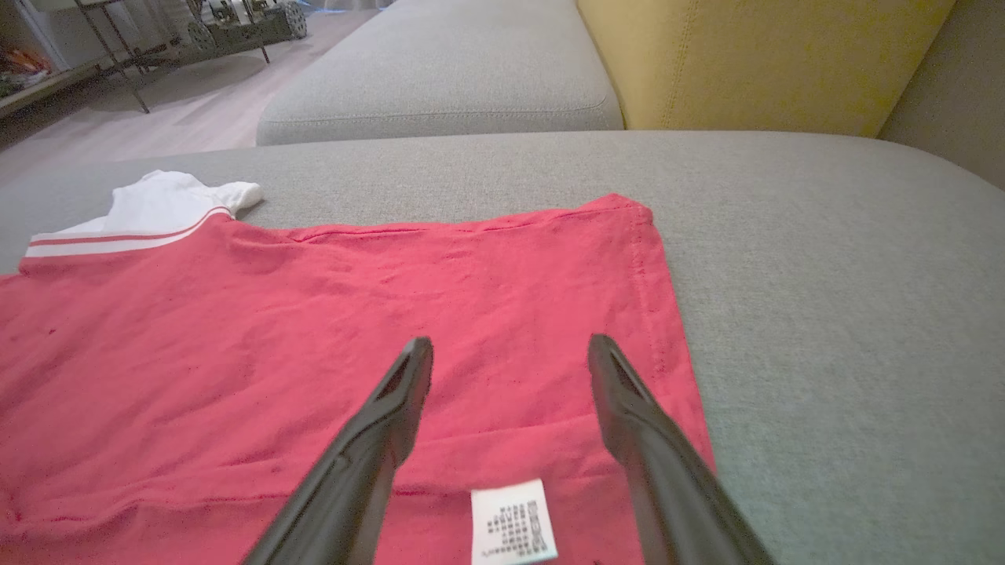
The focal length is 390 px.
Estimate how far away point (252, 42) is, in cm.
210.4
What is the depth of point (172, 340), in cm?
18.9
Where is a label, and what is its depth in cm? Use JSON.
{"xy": [513, 523], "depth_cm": 13.2}
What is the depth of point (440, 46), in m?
0.636
